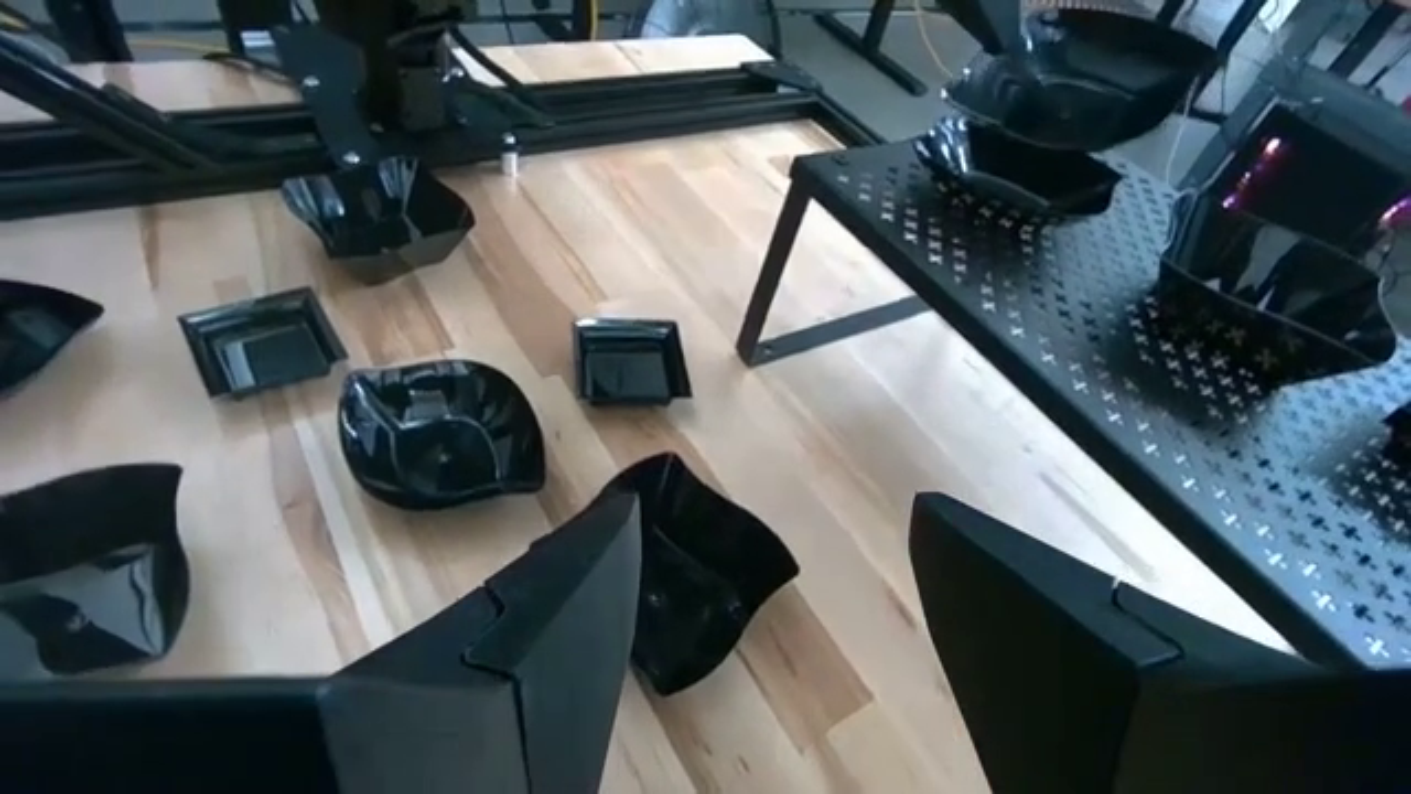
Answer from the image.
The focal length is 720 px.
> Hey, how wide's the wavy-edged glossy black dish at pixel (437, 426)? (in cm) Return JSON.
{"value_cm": 8.5}
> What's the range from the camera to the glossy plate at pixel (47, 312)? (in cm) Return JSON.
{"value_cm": 34.1}
